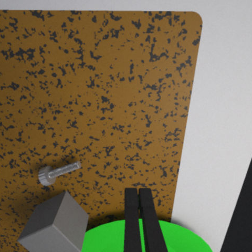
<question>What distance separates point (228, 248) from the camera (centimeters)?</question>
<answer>165.5 centimeters</answer>
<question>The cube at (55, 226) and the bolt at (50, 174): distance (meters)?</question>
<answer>0.061 meters</answer>
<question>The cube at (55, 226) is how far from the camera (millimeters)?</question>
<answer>205 millimeters</answer>
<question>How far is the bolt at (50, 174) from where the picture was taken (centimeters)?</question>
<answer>22.6 centimeters</answer>
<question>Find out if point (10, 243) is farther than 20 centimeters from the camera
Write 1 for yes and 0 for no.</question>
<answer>1</answer>
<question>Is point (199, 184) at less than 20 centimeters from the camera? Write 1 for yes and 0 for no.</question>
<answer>0</answer>
